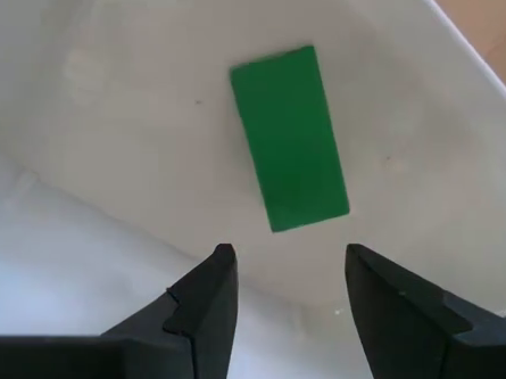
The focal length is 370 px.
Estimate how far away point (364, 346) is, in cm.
8.2
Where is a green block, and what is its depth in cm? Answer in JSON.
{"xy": [278, 81], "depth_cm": 12.3}
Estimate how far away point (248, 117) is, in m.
0.127
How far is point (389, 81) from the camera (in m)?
0.130
